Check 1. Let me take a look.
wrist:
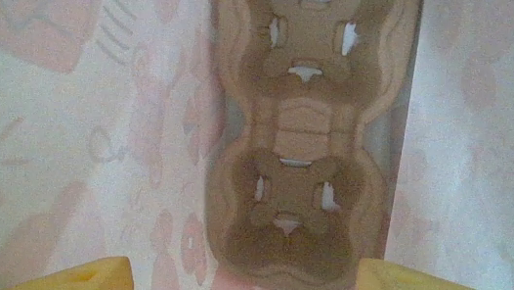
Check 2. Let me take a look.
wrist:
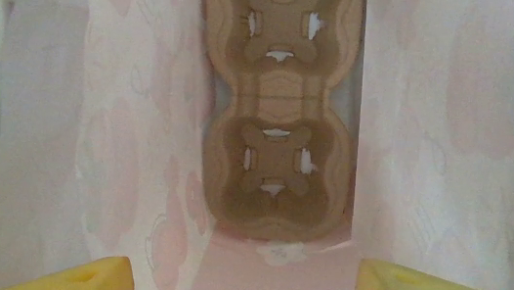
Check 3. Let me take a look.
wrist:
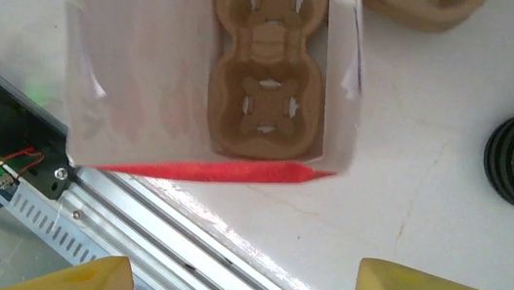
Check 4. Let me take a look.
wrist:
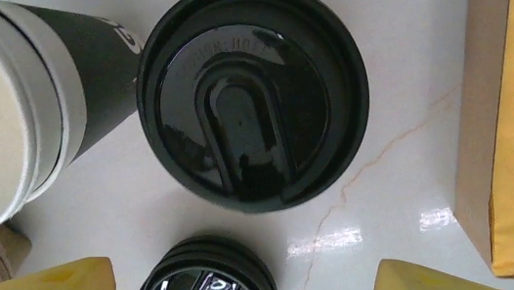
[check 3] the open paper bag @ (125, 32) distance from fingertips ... 0.159 m
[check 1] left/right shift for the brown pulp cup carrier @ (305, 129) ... right: 0.035 m
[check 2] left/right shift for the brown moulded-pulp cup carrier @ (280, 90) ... right: 0.026 m
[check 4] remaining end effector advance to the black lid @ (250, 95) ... 0.053 m
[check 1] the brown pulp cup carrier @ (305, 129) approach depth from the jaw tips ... 0.133 m
